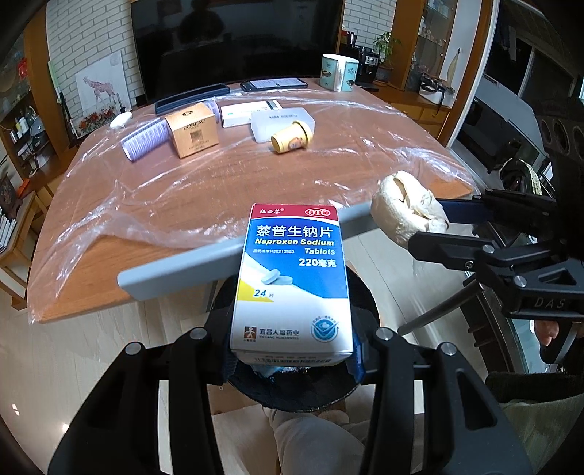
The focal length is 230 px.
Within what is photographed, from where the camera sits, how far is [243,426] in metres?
0.64

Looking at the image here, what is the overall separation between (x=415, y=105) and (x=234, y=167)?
200.4cm

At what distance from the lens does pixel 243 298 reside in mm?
84

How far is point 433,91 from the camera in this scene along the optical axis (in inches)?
56.01

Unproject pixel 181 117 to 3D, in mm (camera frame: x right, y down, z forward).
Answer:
(-136, -153, 229)

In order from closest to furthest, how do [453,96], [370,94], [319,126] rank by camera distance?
[319,126]
[370,94]
[453,96]

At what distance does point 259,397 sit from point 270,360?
0.20 metres

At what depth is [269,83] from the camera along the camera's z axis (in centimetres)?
41.1

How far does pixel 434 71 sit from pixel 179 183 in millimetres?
2673

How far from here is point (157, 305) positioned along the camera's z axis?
0.91m

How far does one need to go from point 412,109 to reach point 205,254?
82.75 inches

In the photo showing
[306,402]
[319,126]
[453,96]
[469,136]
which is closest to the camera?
[306,402]

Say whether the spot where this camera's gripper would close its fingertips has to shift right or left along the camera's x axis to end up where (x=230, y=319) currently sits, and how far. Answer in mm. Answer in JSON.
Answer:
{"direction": "left", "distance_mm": 24}

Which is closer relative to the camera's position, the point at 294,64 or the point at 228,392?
the point at 228,392

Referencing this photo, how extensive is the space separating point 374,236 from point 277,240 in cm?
119.3

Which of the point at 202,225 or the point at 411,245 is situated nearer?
the point at 411,245

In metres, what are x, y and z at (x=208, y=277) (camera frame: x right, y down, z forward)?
(-0.066, 0.031, 0.173)

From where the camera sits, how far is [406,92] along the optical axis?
5.184 feet

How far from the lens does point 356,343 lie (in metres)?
0.07

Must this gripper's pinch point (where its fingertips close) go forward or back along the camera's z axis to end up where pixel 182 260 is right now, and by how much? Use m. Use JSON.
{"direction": "forward", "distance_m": 0.021}

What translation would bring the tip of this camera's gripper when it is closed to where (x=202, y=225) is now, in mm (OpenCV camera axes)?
(-80, -47, 63)

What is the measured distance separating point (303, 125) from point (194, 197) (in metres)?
0.15

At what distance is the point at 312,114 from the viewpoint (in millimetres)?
332

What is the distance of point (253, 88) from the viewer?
38.9cm

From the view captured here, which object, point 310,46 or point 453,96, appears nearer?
point 310,46

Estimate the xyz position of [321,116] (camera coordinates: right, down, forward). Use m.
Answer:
(0.053, -0.203, 0.330)

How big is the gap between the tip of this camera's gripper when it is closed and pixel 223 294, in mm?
194
